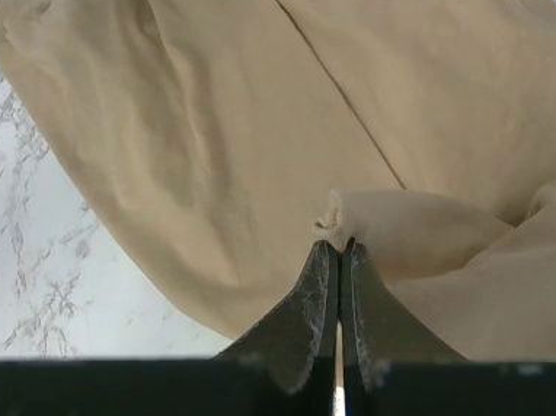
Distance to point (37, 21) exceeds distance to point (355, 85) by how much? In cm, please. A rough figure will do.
12
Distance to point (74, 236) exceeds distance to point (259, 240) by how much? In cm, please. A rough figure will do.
8
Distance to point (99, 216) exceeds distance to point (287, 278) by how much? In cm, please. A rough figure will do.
7
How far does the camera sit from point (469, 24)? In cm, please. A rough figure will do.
30
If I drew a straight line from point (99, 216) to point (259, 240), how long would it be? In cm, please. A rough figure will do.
12
